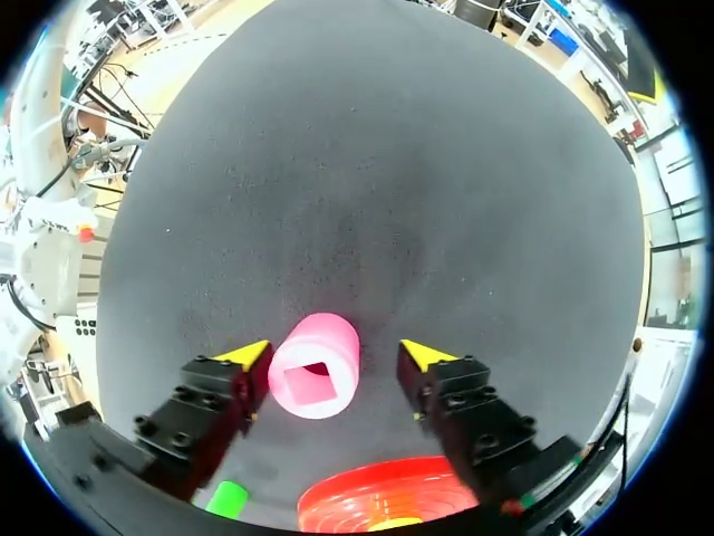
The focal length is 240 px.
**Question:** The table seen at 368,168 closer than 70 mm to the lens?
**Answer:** no

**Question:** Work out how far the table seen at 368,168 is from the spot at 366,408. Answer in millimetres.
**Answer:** Approximately 146 mm.

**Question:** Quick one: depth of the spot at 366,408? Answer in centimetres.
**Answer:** The depth is 12.5 cm.

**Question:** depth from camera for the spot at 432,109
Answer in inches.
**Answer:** Its depth is about 5.3 in.

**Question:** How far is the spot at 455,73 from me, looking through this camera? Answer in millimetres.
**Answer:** Maybe 136 mm.

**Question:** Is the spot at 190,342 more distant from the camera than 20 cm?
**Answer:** no

